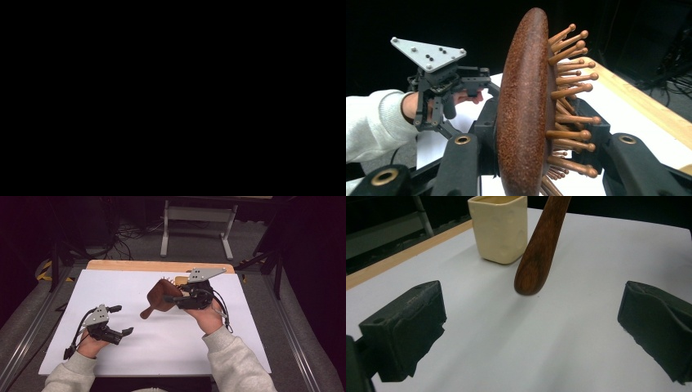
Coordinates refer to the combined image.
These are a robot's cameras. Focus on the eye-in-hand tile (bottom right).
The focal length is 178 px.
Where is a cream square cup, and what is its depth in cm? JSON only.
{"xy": [499, 229], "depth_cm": 29.0}
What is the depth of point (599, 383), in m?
0.173
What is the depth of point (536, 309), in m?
0.252
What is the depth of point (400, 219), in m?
1.465
